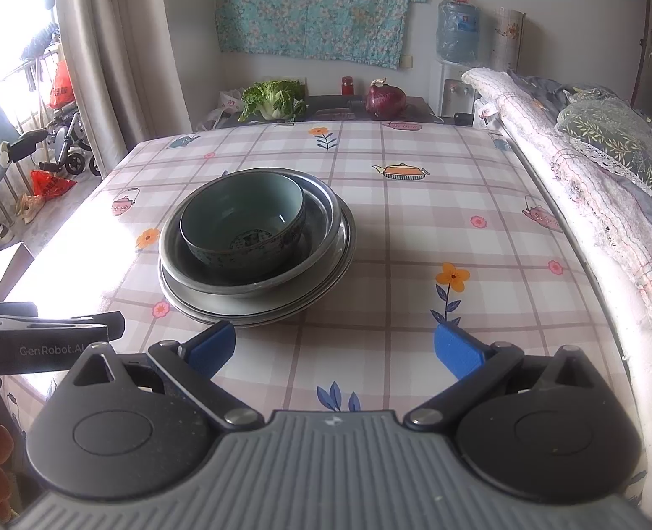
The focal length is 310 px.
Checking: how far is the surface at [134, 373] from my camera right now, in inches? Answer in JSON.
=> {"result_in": 3.0}
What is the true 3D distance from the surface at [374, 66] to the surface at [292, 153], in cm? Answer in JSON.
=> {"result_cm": 174.9}
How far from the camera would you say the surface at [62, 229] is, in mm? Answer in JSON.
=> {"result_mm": 402}
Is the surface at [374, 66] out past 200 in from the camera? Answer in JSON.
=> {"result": false}
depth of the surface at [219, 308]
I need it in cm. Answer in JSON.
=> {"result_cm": 23.5}
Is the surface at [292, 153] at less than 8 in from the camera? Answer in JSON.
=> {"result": false}
